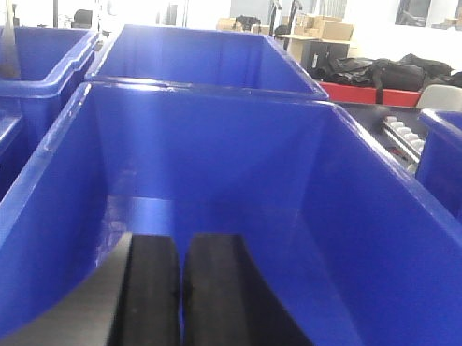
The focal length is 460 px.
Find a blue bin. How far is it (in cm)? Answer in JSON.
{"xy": [160, 56], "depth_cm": 106.7}
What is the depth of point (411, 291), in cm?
39.6
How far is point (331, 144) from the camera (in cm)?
59.8
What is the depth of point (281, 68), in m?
0.869
